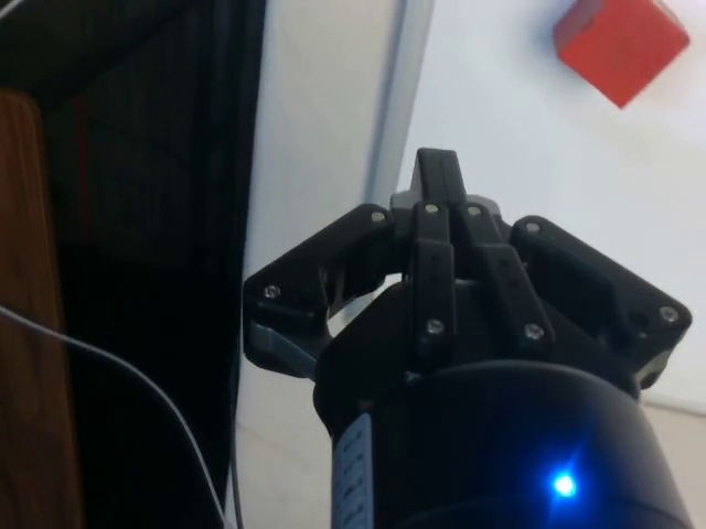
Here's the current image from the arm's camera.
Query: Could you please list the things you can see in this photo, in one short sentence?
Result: I can see a black robot gripper with a glowing light, a red block on a white surface, a thin pale cable, and a brown wooden surface.
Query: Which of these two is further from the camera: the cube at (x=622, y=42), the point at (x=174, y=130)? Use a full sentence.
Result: Checking the cube at (x=622, y=42) against the point at (x=174, y=130), the farther from the camera turns out to be the point at (x=174, y=130).
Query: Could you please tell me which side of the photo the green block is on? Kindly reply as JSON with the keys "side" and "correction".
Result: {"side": "right", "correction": "The block near the top right is red, not green."}
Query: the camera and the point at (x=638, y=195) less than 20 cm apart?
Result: No.
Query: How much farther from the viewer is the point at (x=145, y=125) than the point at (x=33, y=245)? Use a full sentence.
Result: The depth of the point at (x=145, y=125) exceeds that of the point at (x=33, y=245) by 53.8 cm.
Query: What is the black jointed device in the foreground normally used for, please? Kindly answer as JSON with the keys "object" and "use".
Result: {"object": "robot gripper", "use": "grasping, holding and moving objects"}
